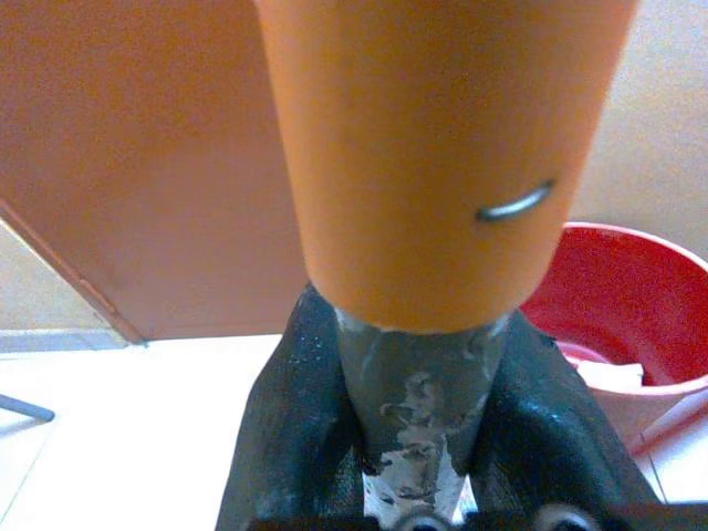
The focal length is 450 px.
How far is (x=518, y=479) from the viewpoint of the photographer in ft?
0.197

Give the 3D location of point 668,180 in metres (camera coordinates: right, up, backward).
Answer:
(0.432, 0.116, -0.624)

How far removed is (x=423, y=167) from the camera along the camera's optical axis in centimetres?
4.5

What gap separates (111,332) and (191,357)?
228 mm

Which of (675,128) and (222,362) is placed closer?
(675,128)

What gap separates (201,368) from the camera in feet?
3.111

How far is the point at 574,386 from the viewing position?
62mm

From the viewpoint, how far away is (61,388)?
3.195ft

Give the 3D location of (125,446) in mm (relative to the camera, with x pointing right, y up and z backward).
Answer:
(-452, -353, -871)

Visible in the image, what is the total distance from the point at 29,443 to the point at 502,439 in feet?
3.733

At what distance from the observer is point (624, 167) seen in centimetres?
61.4

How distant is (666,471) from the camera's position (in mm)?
671

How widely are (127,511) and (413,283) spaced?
955mm

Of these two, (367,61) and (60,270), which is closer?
(367,61)

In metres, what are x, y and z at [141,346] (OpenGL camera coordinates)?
(-0.487, -0.185, -1.009)

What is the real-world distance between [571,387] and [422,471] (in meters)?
0.025

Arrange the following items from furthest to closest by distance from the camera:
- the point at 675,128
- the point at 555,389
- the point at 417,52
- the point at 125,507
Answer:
the point at 125,507
the point at 675,128
the point at 555,389
the point at 417,52

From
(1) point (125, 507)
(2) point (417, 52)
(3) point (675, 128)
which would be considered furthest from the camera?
(1) point (125, 507)

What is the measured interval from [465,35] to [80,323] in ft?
3.918

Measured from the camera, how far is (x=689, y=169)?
606 mm

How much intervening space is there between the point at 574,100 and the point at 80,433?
3.595ft

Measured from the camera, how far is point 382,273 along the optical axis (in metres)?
0.055

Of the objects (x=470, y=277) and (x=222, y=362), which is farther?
(x=222, y=362)
